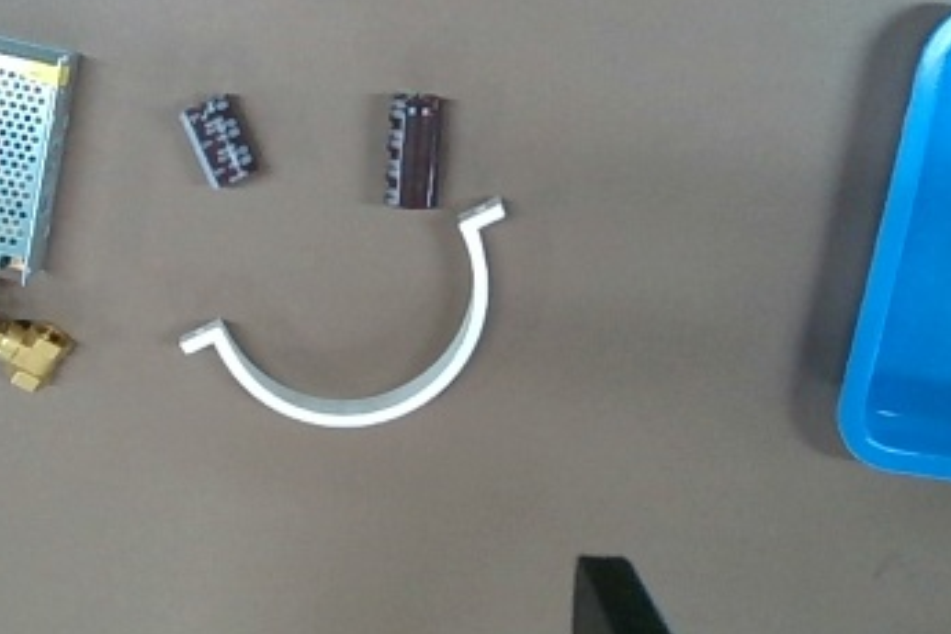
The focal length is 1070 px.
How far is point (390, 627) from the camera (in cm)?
66.4
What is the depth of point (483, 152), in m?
0.608
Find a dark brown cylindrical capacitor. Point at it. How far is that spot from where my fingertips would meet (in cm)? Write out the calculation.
Where the fingertips would meet: pixel (258, 614), depth ≈ 16.4 cm
Dark brown cylindrical capacitor: pixel (417, 114), depth ≈ 58.2 cm
Ahead = object depth - fingertip depth = 58.2 - 16.4 = 41.8 cm
Right of the fingertips ≈ 6.0 cm
Down from the fingertips ≈ -11.4 cm
Straight-line distance = sqrt(ahead^2 + right^2 + down^2) = sqrt(41.8^2 + 6.0^2 + (-11.4)^2) = 43.7 cm
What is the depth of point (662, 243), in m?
0.614
